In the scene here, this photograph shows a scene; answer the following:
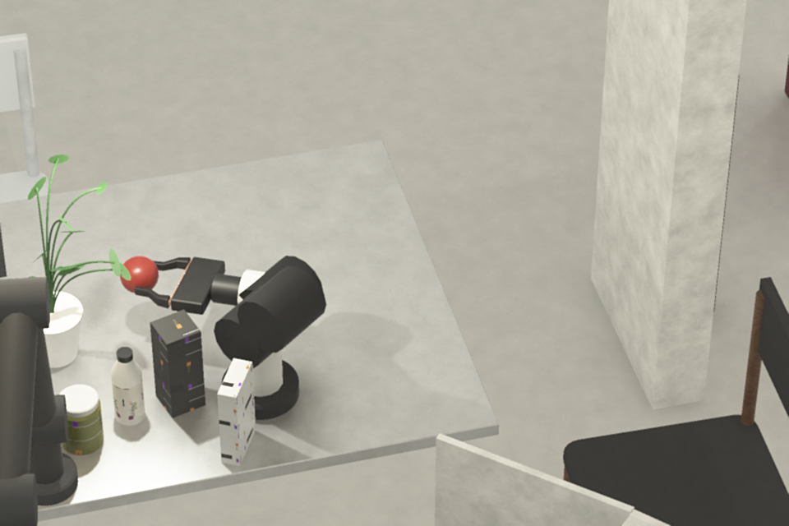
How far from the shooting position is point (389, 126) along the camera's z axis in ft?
23.702

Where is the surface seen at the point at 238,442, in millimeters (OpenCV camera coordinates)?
(-280, 323, 4953)

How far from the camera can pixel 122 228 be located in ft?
17.983

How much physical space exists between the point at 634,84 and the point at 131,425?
1.625 meters

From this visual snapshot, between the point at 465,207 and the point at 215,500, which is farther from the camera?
the point at 465,207

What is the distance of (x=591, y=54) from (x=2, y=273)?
2.683 m

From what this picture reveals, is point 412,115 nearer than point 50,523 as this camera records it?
No

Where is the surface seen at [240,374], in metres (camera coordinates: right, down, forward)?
(-0.275, 0.199, 4.921)

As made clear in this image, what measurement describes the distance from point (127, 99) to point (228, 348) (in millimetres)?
2413

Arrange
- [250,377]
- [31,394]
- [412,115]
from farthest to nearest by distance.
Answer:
1. [412,115]
2. [250,377]
3. [31,394]

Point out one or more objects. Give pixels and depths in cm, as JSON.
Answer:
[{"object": "jar", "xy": [83, 420], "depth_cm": 495.0}, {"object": "box", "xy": [177, 363], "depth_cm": 500.4}]

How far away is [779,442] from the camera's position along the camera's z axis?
636.5 cm

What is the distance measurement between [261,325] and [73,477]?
1.426 ft

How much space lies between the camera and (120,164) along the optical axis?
710.9 centimetres

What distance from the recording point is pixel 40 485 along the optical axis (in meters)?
4.911

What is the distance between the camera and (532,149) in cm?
715.7

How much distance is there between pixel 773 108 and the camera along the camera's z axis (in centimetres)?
728.4

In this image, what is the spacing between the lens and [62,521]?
6.180 meters
